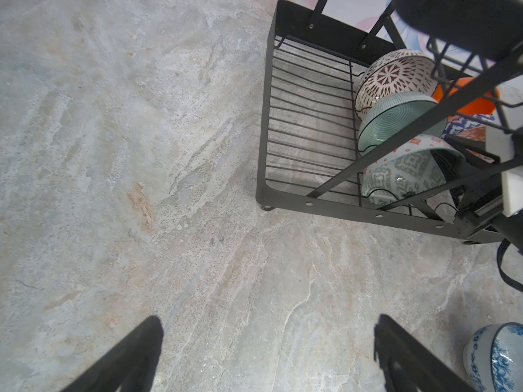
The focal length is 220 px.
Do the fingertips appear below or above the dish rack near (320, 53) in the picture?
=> Below
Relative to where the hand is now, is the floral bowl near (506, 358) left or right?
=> Right
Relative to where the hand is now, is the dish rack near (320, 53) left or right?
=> Right
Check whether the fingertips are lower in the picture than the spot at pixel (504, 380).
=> No
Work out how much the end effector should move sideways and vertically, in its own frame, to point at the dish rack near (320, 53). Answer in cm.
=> Right 10.2 cm; up 13.3 cm
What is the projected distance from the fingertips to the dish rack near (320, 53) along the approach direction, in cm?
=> 41.4 cm
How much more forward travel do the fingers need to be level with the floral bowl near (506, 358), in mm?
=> 123 mm
